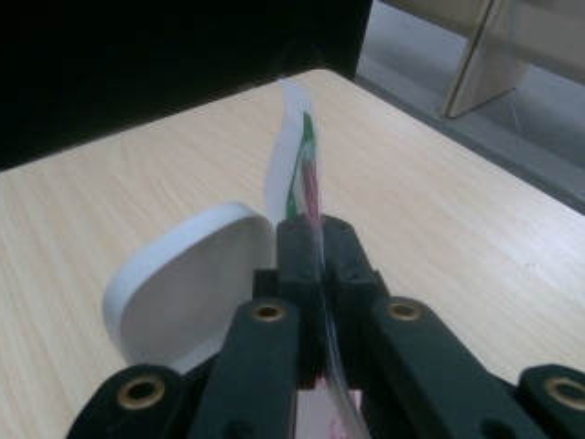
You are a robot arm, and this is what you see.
I'd like the distance from the camera to the point at (55, 291). A rough figure will do. Reply in plain English.

It's 31 centimetres away.

Which is further off, the point at (483, 240) or the point at (245, 227)? Reply in plain English.

The point at (483, 240) is deeper.

How distant is the point at (172, 117) from the point at (476, 200)? A rough figure will do. Reply in plain English.

My estimate is 36 centimetres.

I want to know how far the point at (108, 304) is from the camera. A rough figure will do. Reply in plain English.

Looks like 12 centimetres.

